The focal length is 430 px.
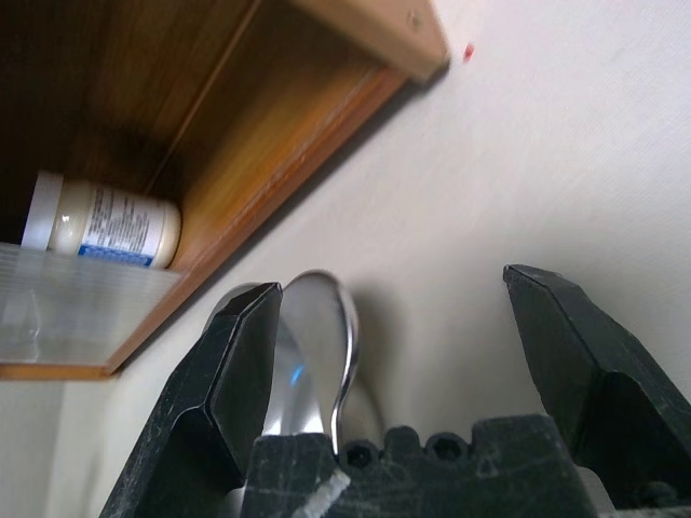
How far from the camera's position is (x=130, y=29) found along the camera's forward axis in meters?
0.286

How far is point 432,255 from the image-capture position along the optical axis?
15.8cm

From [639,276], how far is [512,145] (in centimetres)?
5.9

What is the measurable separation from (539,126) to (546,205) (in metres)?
0.028

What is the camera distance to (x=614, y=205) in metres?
0.115

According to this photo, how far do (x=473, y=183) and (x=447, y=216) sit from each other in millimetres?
15

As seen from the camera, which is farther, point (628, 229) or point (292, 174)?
point (292, 174)

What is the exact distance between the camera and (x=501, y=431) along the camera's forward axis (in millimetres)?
62

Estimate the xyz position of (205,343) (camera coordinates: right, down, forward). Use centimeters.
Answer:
(-2.5, 1.6, 7.9)

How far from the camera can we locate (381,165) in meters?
0.193

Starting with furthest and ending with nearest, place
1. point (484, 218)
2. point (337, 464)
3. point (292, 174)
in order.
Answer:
point (292, 174), point (484, 218), point (337, 464)

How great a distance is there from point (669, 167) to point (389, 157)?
0.106 meters

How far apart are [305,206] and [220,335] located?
0.545 feet

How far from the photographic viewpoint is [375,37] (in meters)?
0.147

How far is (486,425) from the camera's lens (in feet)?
0.207

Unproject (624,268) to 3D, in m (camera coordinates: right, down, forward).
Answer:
(0.074, 0.002, 0.109)

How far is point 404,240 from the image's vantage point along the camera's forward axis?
0.563 feet

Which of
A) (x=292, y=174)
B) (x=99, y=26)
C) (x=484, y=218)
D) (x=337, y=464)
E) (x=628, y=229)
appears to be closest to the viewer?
(x=337, y=464)

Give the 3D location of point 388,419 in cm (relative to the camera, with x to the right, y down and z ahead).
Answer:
(1.7, 5.9, 15.5)

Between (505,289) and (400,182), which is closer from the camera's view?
(505,289)

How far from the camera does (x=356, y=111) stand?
0.613 feet

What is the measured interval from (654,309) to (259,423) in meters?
0.097
